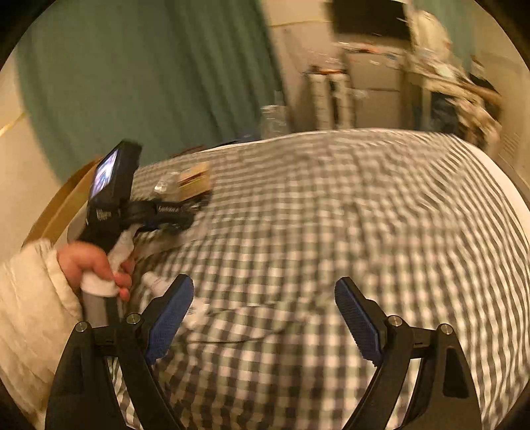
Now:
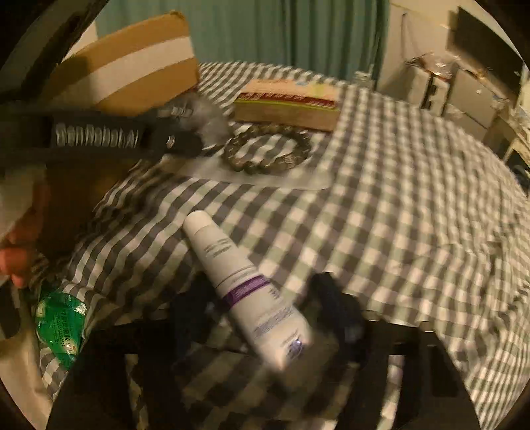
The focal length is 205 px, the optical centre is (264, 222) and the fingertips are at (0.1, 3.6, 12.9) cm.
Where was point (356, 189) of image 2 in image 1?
[221, 228]
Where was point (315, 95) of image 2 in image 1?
[191, 175]
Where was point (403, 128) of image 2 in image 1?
[257, 166]
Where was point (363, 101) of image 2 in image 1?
[229, 161]
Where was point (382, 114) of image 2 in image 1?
[241, 164]
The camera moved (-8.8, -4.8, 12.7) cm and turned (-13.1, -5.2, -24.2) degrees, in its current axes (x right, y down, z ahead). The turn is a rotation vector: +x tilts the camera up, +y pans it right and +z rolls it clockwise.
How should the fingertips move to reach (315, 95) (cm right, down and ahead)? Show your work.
Same point in image 1: (191, 175)
Lens distortion: too large to triangulate
Depth ≈ 17.6 cm
Right of the camera ≈ 5.2 cm
Down from the camera ≈ -13.0 cm
Offset = (right, down, depth) − fingertips = (5.2, -13.0, 17.6) − (0.1, 3.6, 12.9) = (5.1, -16.6, 4.7) cm
Would the fingertips close on that exact spot? no
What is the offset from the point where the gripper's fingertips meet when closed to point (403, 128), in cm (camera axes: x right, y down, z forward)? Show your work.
Same point in image 1: (257, 166)
Lens distortion: too large to triangulate
Depth ≈ 18.1 cm
Right of the camera ≈ 16.3 cm
Down from the camera ≈ -11.0 cm
Offset = (right, down, depth) − fingertips = (16.3, -11.0, 18.1) − (0.1, 3.6, 12.9) = (16.2, -14.6, 5.2) cm
Would the fingertips close on that exact spot? no
